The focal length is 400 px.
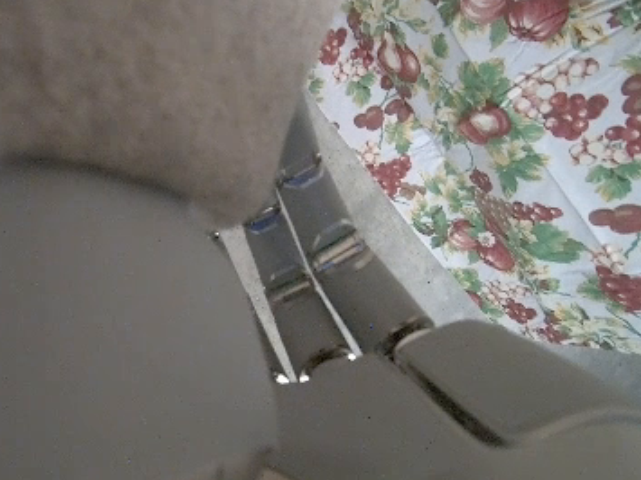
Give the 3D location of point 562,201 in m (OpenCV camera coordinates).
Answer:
(0.319, -0.042, 0.663)

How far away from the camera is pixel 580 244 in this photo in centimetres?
68.0

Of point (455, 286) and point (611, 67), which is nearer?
point (611, 67)

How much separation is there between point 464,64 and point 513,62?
65mm

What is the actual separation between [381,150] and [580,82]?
12.47 inches

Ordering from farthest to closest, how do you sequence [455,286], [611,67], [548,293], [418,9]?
[455,286] → [548,293] → [418,9] → [611,67]

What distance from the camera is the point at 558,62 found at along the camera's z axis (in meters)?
0.58

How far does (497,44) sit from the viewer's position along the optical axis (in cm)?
61.0

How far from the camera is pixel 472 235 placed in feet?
2.68

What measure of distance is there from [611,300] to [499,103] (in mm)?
314

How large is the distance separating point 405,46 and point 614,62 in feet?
0.86

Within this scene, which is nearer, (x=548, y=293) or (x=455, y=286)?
(x=548, y=293)

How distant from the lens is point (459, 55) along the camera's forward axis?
0.65 metres

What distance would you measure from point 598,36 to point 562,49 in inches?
1.39

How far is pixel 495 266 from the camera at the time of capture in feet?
2.67

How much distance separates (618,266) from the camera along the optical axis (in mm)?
663

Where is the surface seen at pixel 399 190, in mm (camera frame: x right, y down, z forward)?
(143, -84, 864)

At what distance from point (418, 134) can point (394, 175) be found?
94 mm

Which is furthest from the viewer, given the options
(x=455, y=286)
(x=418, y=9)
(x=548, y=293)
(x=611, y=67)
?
(x=455, y=286)

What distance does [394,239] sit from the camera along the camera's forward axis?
2.930 feet

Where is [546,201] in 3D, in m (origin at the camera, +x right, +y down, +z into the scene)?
(0.306, -0.044, 0.677)

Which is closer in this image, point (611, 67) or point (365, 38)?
point (611, 67)

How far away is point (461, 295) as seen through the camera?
0.94m
